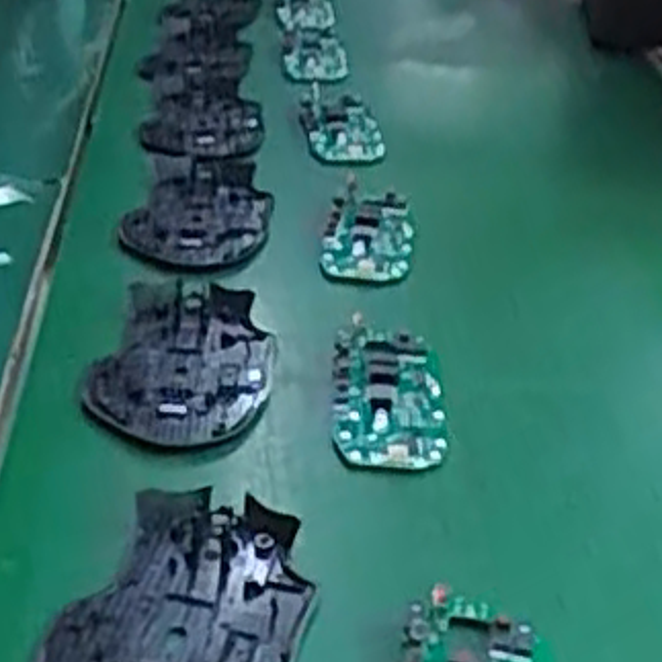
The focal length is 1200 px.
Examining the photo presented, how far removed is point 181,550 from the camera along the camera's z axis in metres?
0.40

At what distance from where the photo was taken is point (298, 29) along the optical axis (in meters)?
0.81

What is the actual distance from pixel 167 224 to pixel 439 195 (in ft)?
0.51

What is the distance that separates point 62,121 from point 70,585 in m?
0.35

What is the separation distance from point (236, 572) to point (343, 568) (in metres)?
0.04

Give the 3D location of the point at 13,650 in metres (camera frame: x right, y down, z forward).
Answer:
(-0.100, 0.100, 0.364)

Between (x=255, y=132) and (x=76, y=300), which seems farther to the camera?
(x=255, y=132)

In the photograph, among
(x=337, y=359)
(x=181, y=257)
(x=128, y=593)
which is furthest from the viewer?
(x=181, y=257)

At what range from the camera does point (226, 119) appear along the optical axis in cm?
69.0

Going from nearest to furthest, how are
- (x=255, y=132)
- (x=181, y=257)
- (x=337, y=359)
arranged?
(x=337, y=359), (x=181, y=257), (x=255, y=132)

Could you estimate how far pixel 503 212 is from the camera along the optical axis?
0.65m

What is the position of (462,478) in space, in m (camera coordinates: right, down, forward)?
(0.049, 0.056, 0.458)

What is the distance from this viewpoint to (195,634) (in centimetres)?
37.6

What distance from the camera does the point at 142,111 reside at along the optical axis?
69.7 centimetres

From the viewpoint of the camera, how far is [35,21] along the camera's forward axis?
79.9 cm

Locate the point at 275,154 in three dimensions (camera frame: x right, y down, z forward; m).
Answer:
(-0.031, -0.097, 0.664)

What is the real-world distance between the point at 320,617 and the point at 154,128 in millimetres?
376

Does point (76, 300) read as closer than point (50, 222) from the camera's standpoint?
Yes

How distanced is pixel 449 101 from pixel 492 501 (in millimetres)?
388

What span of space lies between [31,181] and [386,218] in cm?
17.8

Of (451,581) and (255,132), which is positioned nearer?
(451,581)

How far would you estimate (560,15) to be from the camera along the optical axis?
0.95 m

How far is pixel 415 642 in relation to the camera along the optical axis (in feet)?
1.22
